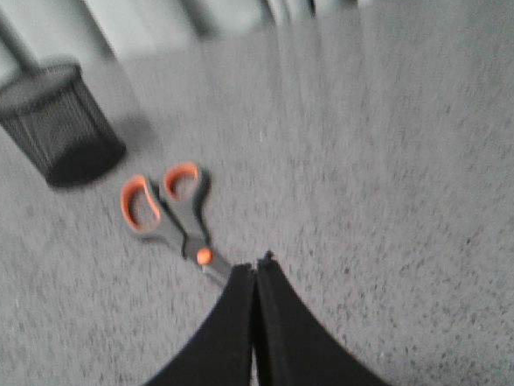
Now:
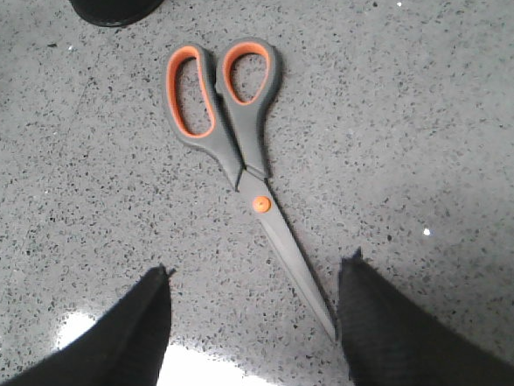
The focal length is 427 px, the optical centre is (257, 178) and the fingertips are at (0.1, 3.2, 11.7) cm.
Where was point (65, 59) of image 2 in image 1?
[40, 214]
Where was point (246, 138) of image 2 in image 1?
[186, 218]
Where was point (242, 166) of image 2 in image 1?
[185, 237]
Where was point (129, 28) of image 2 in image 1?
[92, 182]
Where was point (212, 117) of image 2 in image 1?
[158, 213]
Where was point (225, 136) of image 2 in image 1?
[169, 222]
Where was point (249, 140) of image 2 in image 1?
[188, 218]
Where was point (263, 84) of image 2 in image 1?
[195, 185]
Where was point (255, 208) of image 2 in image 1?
[200, 260]
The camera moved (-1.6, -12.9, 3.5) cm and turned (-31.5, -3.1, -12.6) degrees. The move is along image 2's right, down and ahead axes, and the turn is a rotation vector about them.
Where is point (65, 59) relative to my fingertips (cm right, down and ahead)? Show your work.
Match in image 1: (40, 214)
Lens distortion: small
Without the rotation = (40, 214) rotated by (31.5, 3.1, 12.6) degrees = (65, -88)
Disparity in y = -88 - 59 = -147 px
Pixels from centre = -88 - 178 = -266 px
Depth = (focal length × move down - pixels from centre × move ahead) / disparity = (427 × (-12.9) - (-266) × 3.5) / (-147) = (-5508.3 - (-931)) / (-147) = -4577.3 / (-147) = 31.1 cm
Right of the camera ≈ -13.9 cm
Down from the camera ≈ -8.5 cm
From the fingertips = (right, down, depth) - fingertips = (-13.9, -8.5, 31.1) - (0.1, 3.2, 11.7) = (-14.0, -11.7, 19.4) cm
Between the fingers? no
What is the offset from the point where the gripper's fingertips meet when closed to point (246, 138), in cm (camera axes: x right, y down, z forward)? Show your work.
Match in image 1: (186, 218)
Lens distortion: small
Without the rotation = (186, 218) rotated by (31.5, 3.1, 12.6) degrees = (224, -46)
Disparity in y = -46 - 138 = -184 px
Pixels from centre = -46 - 178 = -224 px
Depth = (focal length × move down - pixels from centre × move ahead) / disparity = (427 × (-12.9) - (-224) × 3.5) / (-184) = (-5508.3 - (-784)) / (-184) = -4724.3 / (-184) = 25.7 cm
Right of the camera = (x - centre x) × depth / focal length = (246 - 257) × 25.7 / 427 = -0.7 cm
Down from the camera = (y - centre y) × depth / focal length = (138 - 178) × 25.7 / 427 = -2.4 cm
From the fingertips = (right, down, depth) - fingertips = (-0.7, -2.4, 25.7) - (0.1, 3.2, 11.7) = (-0.8, -5.6, 14.0) cm
Between the fingers? no
